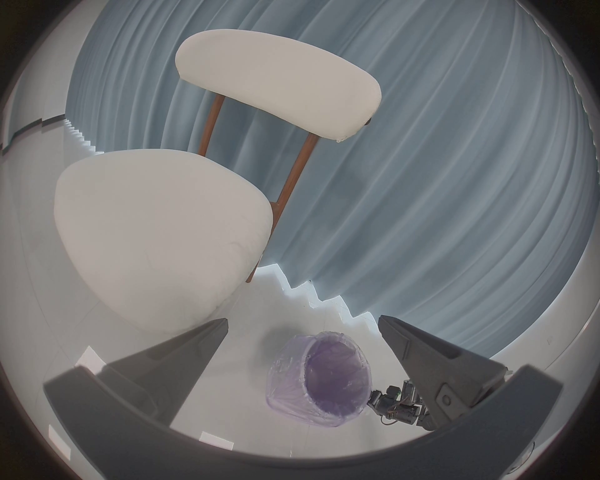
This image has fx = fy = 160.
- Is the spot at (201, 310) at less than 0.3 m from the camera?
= yes
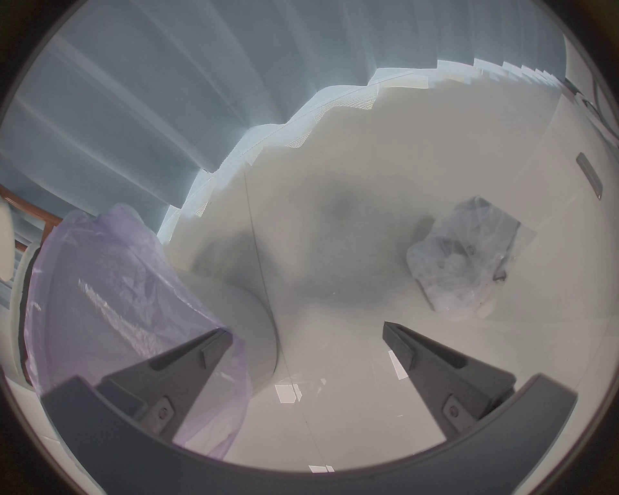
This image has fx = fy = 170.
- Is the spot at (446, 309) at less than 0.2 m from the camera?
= yes
